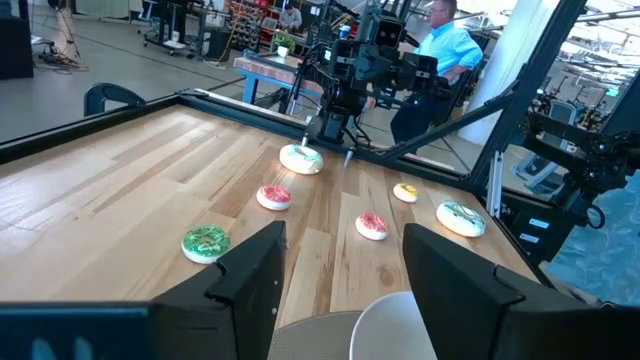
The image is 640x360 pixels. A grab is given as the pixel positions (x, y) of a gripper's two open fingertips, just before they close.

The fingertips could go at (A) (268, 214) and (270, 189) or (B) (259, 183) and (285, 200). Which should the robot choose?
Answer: A

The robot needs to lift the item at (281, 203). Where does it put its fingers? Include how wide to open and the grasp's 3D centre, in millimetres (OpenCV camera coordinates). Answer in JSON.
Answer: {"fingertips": [[250, 196], [295, 206]], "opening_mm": 67, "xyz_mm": [-71, 26, 468]}

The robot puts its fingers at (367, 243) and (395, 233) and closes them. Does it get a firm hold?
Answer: No

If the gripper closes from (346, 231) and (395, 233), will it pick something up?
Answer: Yes

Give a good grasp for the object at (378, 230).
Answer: [[348, 220], [393, 239]]

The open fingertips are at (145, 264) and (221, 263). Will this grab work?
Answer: No

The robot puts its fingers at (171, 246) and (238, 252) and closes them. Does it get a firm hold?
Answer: Yes

